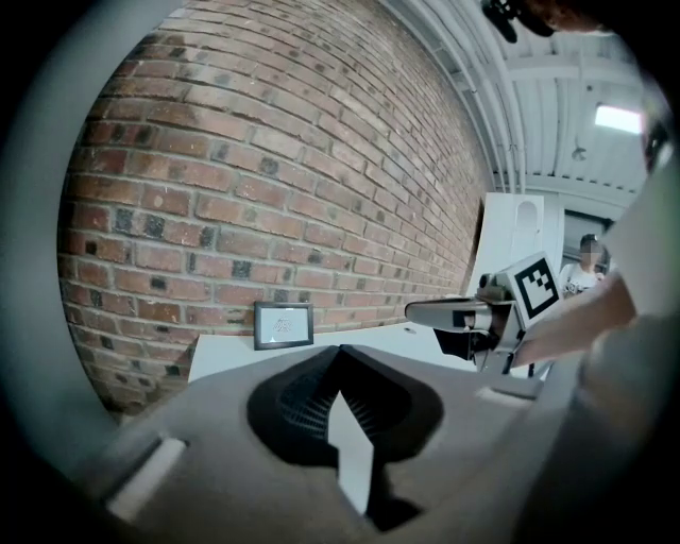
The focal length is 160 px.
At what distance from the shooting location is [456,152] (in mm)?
761

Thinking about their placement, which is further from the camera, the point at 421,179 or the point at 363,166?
the point at 421,179

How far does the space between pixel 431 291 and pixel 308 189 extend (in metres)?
0.894

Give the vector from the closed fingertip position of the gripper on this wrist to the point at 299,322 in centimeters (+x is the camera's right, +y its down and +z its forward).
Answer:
(-11.3, 8.5, 28.8)

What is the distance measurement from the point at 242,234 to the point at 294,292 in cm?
19.1

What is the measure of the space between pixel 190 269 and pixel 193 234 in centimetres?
7.2

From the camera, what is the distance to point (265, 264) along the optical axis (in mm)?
349

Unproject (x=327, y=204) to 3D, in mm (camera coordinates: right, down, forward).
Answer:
(-31, -169, 398)

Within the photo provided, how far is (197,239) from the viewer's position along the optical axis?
25.7cm

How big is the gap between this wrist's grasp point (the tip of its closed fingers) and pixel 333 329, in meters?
0.432

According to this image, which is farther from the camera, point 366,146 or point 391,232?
point 391,232

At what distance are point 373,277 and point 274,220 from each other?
37.5 centimetres

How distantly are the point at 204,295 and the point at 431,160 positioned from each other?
38.98 inches

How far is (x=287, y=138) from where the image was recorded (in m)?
0.297

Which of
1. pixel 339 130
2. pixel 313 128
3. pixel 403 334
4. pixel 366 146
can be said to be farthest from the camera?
pixel 403 334

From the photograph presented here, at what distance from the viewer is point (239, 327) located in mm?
344

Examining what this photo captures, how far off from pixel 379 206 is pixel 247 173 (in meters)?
0.394

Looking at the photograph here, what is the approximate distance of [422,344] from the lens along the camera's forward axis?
0.544 m

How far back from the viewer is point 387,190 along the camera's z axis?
501 millimetres

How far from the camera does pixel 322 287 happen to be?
0.451m

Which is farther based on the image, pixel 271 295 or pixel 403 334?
pixel 403 334

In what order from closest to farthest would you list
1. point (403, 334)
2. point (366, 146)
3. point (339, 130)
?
1. point (339, 130)
2. point (366, 146)
3. point (403, 334)

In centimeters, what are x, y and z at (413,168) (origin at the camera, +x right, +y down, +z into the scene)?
(30.0, -41.0, 55.2)

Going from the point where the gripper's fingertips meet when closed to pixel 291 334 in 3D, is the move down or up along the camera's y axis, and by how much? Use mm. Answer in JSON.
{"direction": "down", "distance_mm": 110}

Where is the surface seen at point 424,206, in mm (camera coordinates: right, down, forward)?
(383, -284, 648)

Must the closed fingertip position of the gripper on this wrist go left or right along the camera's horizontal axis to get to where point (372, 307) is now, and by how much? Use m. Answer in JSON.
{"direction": "right", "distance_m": 0.118}

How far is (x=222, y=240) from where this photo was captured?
286 mm
